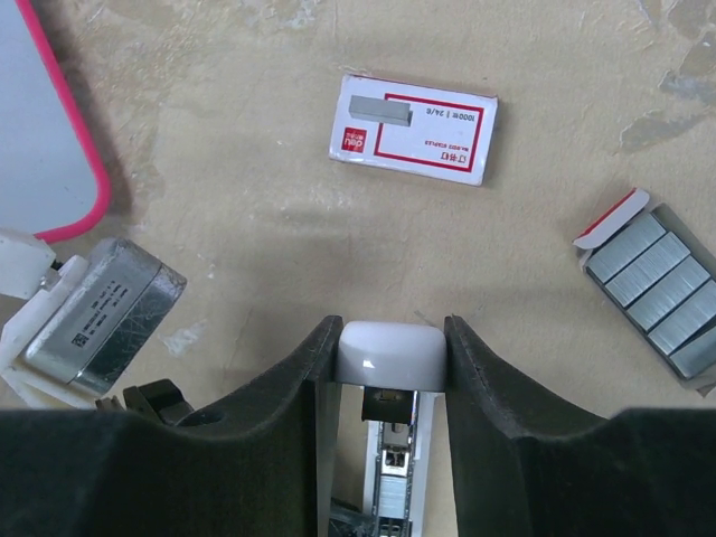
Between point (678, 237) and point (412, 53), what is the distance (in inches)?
5.53

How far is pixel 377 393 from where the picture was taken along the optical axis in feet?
0.43

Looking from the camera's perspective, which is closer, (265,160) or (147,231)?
(265,160)

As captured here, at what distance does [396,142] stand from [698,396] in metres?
0.17

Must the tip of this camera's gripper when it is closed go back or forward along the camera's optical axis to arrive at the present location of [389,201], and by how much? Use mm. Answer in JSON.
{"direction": "forward", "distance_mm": 79}

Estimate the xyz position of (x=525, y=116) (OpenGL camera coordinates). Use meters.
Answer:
(0.074, 0.067, -0.209)

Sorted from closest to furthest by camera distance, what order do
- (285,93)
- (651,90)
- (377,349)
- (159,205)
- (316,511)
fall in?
1. (316,511)
2. (377,349)
3. (651,90)
4. (285,93)
5. (159,205)

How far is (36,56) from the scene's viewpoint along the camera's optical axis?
24.7 cm

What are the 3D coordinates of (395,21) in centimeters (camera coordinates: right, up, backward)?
(1.7, 11.2, -22.0)

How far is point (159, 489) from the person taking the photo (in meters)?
0.04

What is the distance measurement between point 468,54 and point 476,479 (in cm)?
18.6

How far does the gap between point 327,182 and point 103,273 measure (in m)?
0.12

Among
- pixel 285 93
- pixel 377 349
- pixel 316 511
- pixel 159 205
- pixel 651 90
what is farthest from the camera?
pixel 159 205

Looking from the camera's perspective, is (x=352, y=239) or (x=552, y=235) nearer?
(x=552, y=235)

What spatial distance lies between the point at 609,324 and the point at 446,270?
76 millimetres

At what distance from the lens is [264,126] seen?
0.790 feet

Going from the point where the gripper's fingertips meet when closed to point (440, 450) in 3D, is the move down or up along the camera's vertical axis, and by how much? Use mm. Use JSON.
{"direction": "down", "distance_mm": 70}

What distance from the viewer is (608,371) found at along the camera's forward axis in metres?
0.21

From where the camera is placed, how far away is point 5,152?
0.764 feet

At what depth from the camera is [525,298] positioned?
215 millimetres

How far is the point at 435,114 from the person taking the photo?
0.20m

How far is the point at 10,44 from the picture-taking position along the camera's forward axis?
0.795ft

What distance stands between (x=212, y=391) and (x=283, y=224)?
0.319ft

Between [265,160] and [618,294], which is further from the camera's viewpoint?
[265,160]

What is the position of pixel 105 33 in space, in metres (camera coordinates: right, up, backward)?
(-0.128, 0.120, -0.259)

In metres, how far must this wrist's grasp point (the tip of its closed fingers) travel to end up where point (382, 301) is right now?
0.08

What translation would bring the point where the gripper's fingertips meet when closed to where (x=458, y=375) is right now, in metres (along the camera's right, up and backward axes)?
(0.011, -0.006, 0.042)
